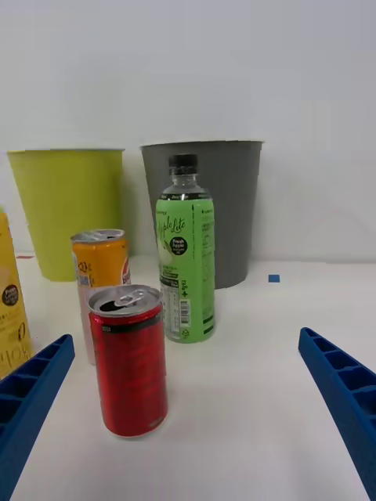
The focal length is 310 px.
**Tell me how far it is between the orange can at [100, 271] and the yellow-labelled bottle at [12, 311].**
10.2 cm

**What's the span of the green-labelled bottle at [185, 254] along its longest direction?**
18.6 cm

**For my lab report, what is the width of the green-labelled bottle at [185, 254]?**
6.0 cm

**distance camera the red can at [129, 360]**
20.7 cm

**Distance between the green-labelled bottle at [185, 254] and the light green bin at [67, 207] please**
28.5 cm

